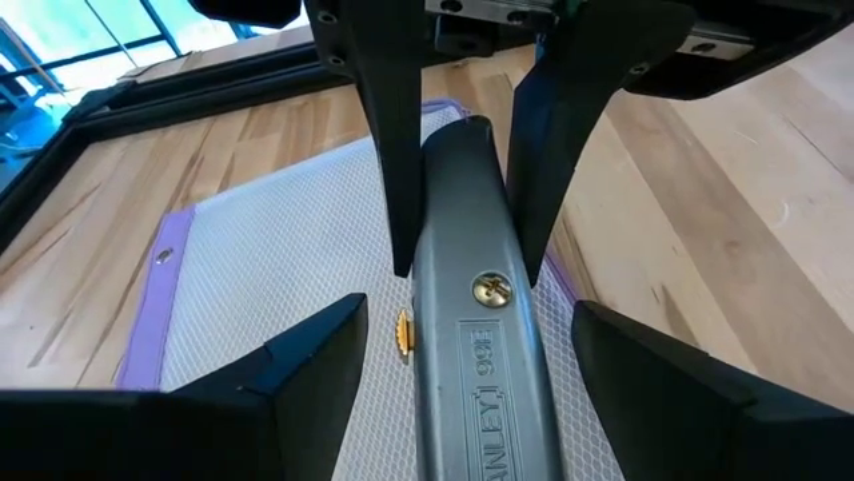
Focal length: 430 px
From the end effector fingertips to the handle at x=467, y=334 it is 0.6cm.
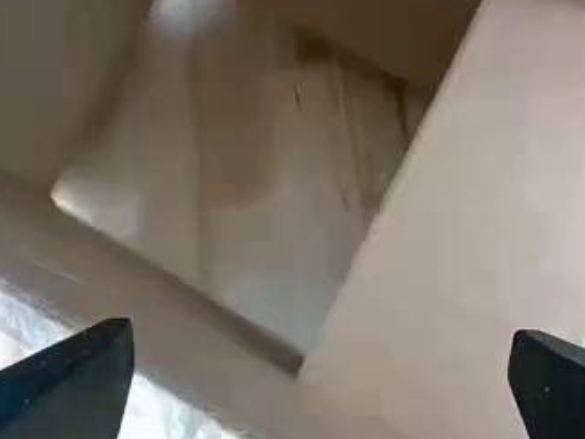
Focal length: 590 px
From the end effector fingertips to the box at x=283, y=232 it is 23.3cm.
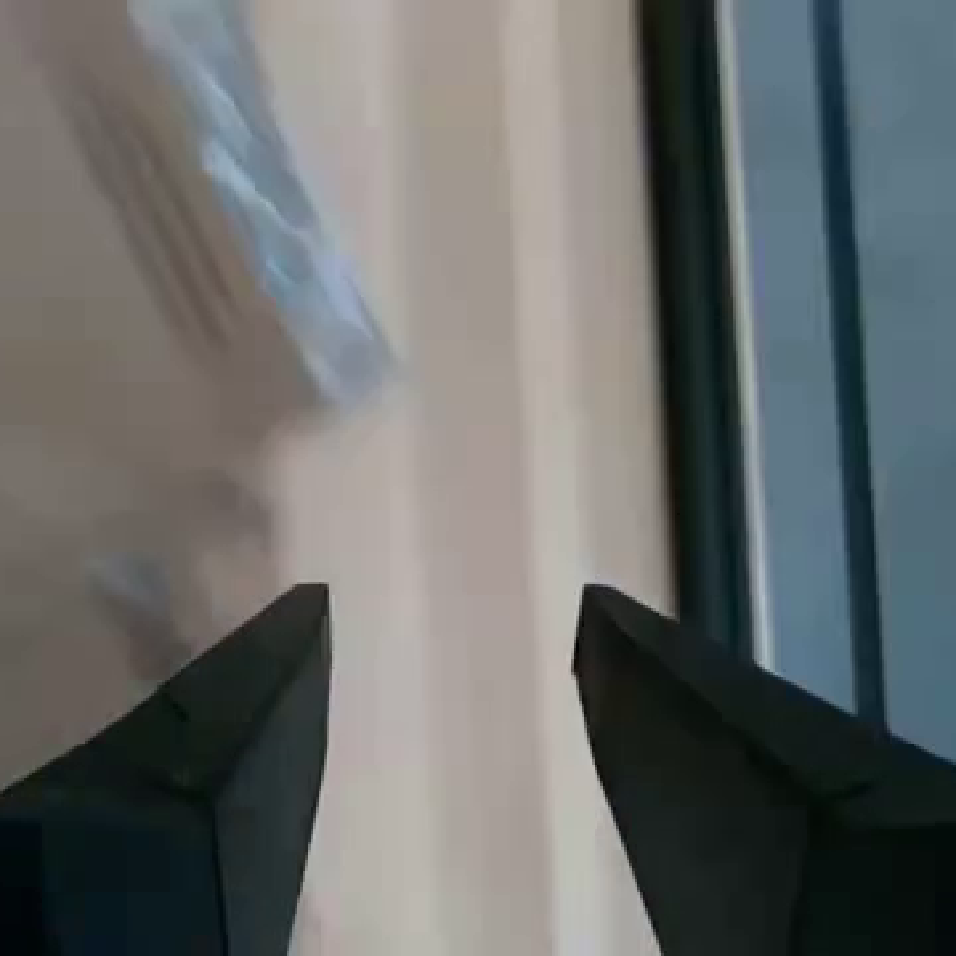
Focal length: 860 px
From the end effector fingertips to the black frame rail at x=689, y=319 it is 23.7cm.
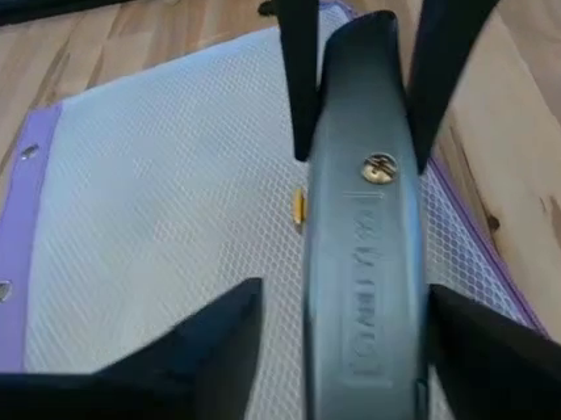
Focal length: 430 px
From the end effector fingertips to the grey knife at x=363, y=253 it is 2.0cm.
